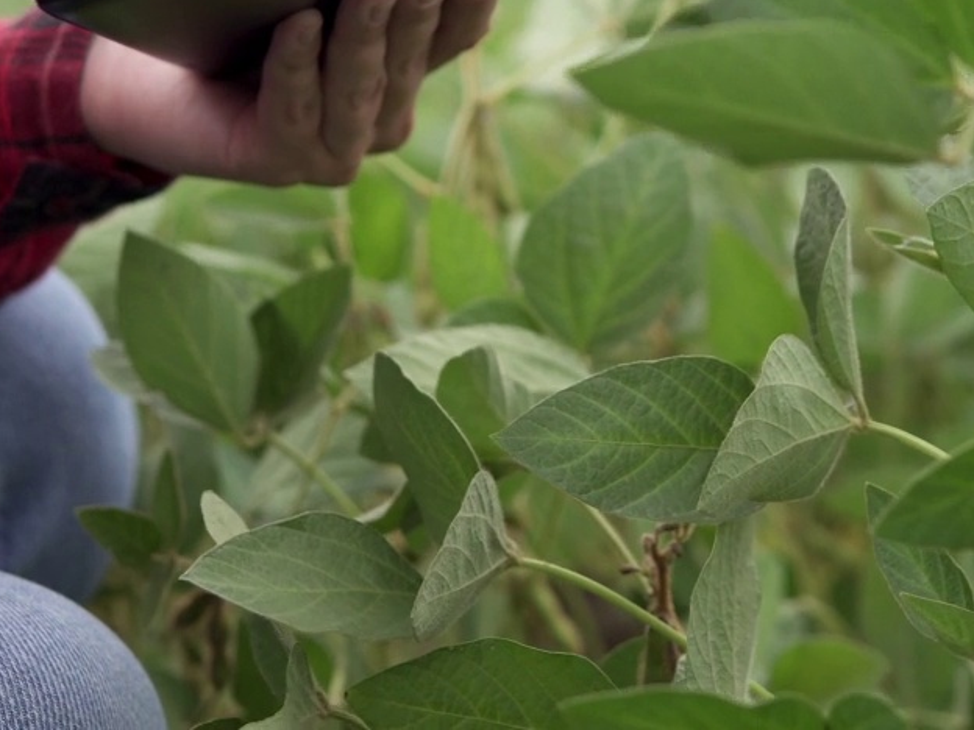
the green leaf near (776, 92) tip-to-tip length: 82 mm
